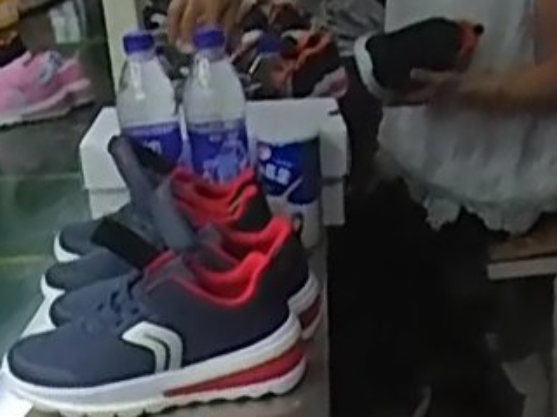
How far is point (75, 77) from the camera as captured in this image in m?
1.923

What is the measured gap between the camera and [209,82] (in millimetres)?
1006

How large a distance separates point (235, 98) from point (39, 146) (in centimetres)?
92.2

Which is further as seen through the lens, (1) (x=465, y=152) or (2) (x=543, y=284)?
(2) (x=543, y=284)

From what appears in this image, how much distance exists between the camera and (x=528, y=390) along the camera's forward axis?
79.19 inches

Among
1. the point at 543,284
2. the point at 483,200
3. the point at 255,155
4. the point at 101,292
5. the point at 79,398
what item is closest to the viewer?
the point at 79,398

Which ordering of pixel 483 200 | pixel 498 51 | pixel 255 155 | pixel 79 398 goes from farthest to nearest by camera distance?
pixel 483 200, pixel 498 51, pixel 255 155, pixel 79 398

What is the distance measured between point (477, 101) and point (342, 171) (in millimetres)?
506

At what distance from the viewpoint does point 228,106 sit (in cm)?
101.7

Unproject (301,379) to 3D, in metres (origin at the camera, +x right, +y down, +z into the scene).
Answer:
(0.018, 0.129, 0.769)

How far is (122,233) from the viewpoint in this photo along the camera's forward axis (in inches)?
28.51

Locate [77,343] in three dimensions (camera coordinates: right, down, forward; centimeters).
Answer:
(-14.9, 10.0, 74.9)

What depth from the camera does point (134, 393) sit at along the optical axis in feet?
2.394

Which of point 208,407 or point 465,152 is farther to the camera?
point 465,152

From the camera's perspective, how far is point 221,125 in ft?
3.311

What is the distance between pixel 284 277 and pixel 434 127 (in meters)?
0.914

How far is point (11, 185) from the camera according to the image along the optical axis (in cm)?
153.9

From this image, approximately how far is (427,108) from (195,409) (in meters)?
0.948

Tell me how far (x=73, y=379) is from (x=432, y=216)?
1.174m

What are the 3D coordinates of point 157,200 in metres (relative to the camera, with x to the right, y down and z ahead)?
(-0.096, -0.006, 0.806)

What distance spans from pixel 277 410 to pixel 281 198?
303 millimetres

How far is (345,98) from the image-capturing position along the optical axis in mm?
1674
